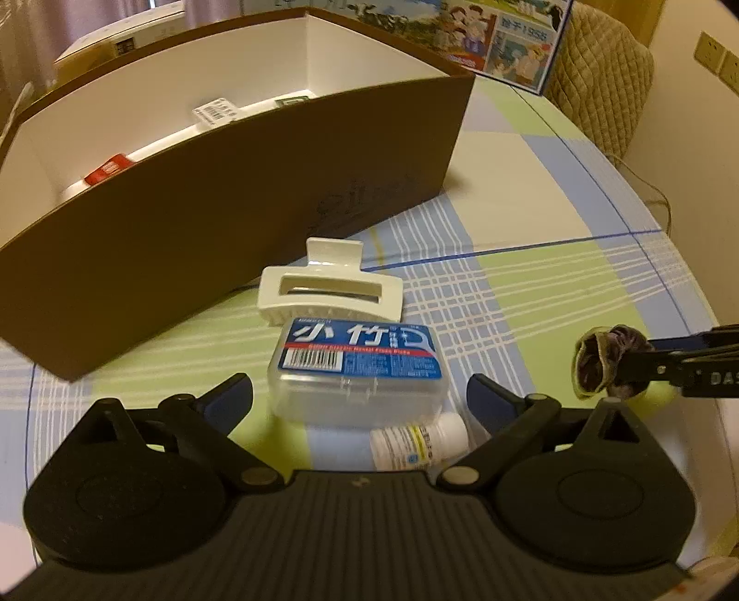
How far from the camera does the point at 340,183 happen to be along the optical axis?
19.9cm

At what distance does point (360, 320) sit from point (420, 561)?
156 millimetres

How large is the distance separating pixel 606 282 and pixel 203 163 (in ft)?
1.009

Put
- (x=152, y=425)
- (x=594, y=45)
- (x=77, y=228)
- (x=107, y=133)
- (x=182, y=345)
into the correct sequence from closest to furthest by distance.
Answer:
(x=152, y=425) < (x=77, y=228) < (x=182, y=345) < (x=107, y=133) < (x=594, y=45)

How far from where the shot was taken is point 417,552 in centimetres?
4.2

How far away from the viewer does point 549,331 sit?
218 mm

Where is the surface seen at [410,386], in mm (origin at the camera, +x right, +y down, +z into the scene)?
(21, 39, 146)

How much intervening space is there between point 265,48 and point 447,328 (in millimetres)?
337

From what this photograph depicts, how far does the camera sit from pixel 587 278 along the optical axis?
246mm

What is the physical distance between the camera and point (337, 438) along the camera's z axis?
17.5 centimetres

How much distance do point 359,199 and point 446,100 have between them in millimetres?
89

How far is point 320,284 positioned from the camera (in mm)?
200

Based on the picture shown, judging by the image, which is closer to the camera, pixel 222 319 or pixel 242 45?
pixel 222 319

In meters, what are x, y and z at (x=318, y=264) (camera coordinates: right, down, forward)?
(-0.026, -0.019, 0.206)

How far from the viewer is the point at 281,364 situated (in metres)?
0.148

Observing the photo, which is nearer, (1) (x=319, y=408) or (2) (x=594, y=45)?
(1) (x=319, y=408)

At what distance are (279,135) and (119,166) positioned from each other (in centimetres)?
22.5

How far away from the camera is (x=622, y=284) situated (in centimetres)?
24.5

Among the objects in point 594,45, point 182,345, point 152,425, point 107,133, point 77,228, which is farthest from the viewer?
point 594,45

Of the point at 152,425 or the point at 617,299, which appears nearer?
the point at 152,425

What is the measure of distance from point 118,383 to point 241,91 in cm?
31.8

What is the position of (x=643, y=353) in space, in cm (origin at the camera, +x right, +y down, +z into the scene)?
(17.7, 3.6, 16.1)

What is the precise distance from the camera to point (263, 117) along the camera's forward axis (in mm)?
133
